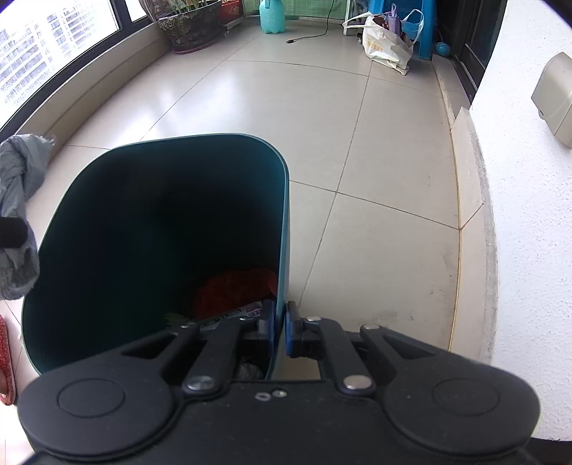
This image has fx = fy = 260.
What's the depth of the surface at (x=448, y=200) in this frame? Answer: Close to 496 mm.
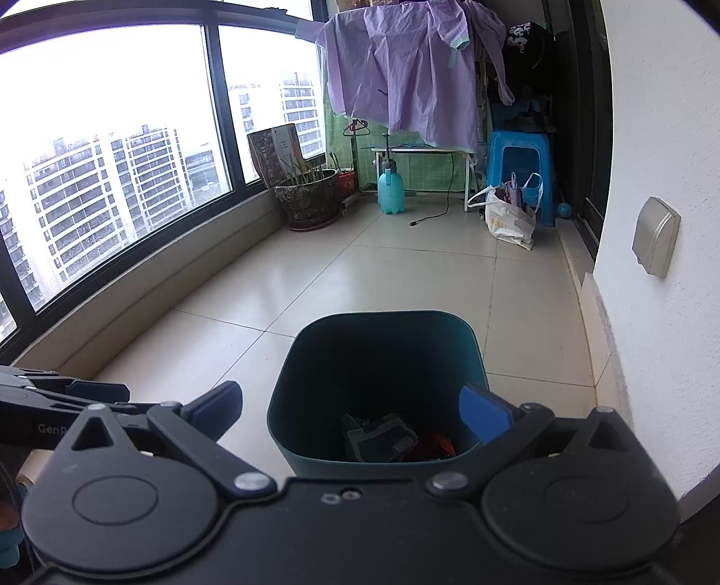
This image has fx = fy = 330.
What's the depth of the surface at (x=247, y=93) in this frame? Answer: Close to 1332 mm.
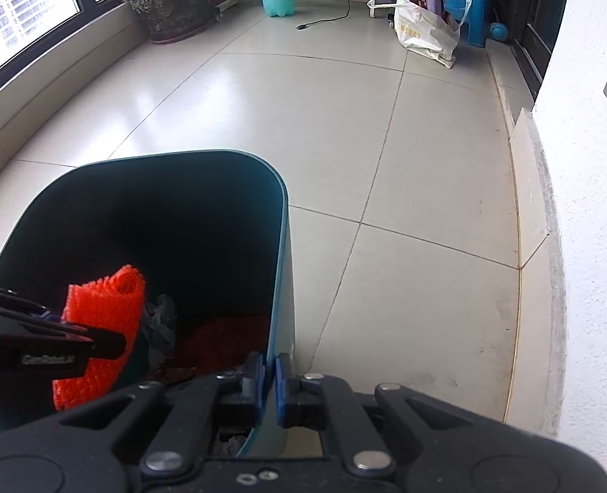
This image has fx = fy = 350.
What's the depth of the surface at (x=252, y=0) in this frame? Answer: Close to 1307 mm.
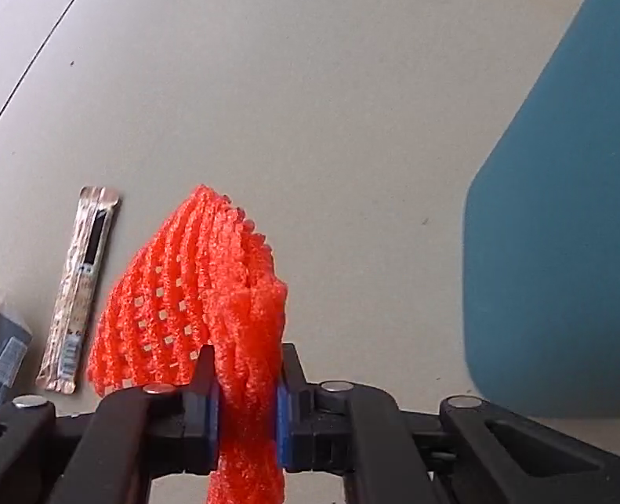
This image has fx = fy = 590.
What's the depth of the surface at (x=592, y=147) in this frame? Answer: Close to 227 mm.
